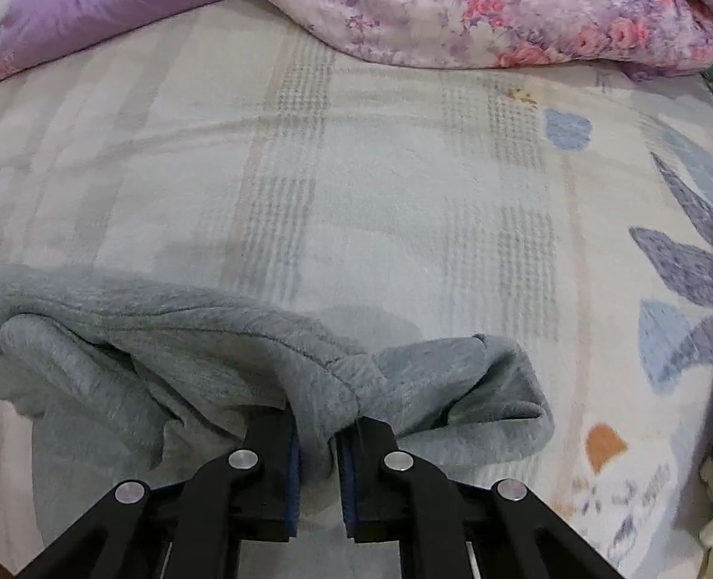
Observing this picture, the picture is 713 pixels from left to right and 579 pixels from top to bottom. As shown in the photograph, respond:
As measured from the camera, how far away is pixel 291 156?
32.0cm

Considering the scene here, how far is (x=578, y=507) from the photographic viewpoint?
0.238 m

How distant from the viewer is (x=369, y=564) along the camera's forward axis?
226 mm

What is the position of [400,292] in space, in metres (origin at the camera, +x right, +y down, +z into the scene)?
(0.034, 0.002, 0.282)

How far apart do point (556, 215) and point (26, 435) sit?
59.4cm

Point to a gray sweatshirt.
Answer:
(196, 352)

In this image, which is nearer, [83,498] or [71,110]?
[83,498]

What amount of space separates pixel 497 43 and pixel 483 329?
0.968ft

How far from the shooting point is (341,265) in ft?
0.936

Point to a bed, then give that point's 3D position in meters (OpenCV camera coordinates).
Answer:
(374, 197), at (0.015, -0.077, 0.301)

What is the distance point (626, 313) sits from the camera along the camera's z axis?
10.88 inches

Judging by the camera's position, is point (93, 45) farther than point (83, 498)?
Yes

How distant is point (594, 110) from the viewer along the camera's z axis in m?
0.329

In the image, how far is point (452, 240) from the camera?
0.297 metres

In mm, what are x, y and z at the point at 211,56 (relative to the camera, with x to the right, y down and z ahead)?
(-169, -292, 364)

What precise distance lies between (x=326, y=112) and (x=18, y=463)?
1.725 feet

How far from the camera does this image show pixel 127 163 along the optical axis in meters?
0.330

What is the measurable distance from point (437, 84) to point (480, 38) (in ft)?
0.242
